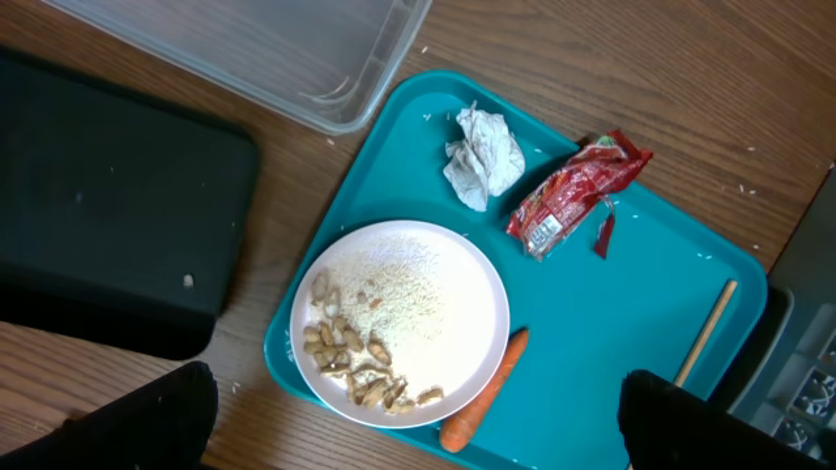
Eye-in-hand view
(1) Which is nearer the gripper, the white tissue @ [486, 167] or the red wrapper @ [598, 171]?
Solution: the white tissue
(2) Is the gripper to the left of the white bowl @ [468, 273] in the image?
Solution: yes
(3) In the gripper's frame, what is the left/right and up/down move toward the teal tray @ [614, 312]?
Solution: 0.187 m right; 0.171 m down
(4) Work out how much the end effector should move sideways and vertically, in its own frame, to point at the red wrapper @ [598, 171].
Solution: 0.150 m right; 0.035 m down
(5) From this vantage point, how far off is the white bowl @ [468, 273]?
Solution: 0.368 m
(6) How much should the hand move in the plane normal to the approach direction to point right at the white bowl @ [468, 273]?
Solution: 0.042 m right; 0.119 m down
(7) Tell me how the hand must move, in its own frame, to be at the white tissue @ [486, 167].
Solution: 0.052 m right; 0.024 m down; 0.246 m forward
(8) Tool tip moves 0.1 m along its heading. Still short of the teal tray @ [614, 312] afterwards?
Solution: yes
